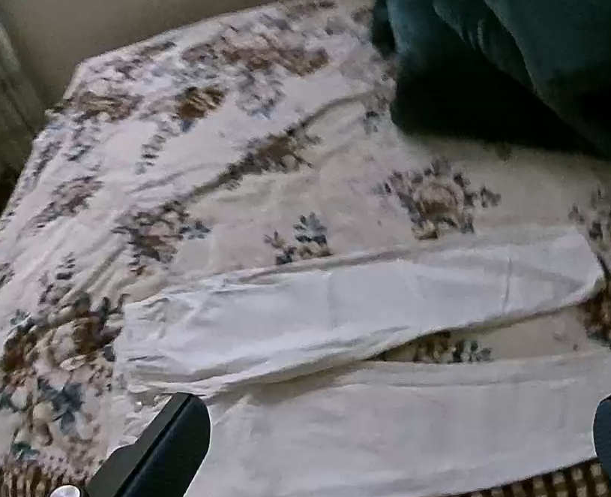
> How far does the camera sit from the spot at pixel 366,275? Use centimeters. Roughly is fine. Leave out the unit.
72
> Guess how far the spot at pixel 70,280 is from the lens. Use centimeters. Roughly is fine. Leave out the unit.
88
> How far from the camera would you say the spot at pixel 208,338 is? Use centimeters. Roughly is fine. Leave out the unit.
72
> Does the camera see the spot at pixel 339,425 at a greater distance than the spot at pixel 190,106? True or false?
False
